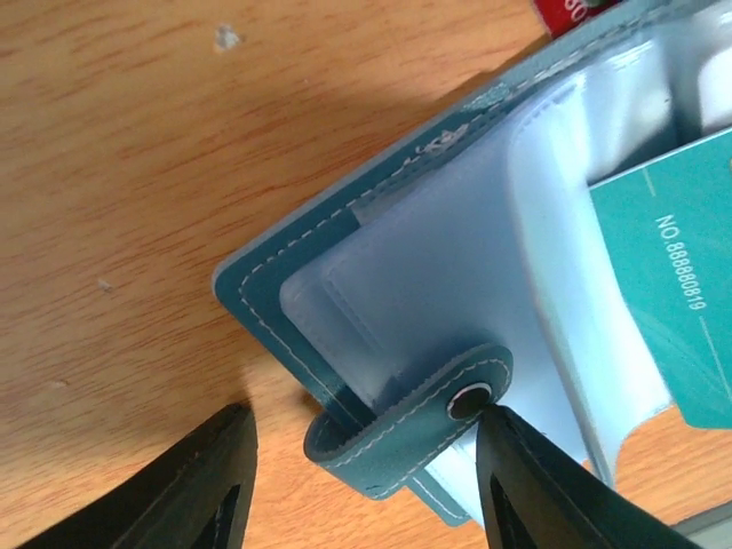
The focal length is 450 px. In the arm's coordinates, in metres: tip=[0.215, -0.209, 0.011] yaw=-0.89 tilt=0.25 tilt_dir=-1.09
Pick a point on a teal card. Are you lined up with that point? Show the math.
Teal card: pixel (665, 212)
Where the gripper would land: (365, 429)
Error right in the image ~ 0.053 m
Error up in the image ~ 0.047 m
Image right, in the arm's axes = (cos(yaw), sin(yaw)) = (cos(-0.89), sin(-0.89)) = (0.629, -0.777)
Image up, in the arm's axes = (-sin(yaw), cos(yaw)) = (0.777, 0.629)
Move = error right * image right + error up * image up = 0.053 * (0.629, -0.777) + 0.047 * (0.777, 0.629) = (0.070, -0.012) m
Target = tip + move = (0.215, -0.209) + (0.070, -0.012) = (0.285, -0.221) m
Distance to move = sqrt(0.070**2 + (-0.012)**2) = 0.071 m
Lined up (within 0.02 m)? 0.071 >= 0.02, so no
